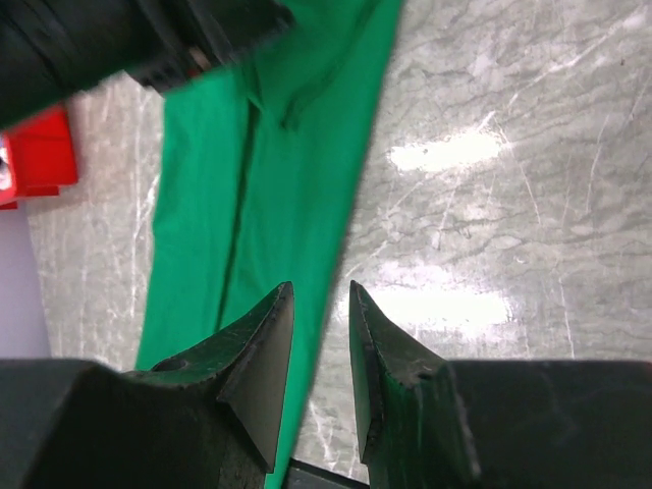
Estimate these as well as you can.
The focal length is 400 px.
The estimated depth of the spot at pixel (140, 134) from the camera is 0.44 m.
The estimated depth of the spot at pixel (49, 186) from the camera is 0.53 m.
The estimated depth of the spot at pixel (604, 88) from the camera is 0.20 m.
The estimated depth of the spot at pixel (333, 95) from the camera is 0.28 m.
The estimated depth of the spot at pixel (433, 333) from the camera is 0.27 m.
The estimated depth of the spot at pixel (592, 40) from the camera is 0.20 m.
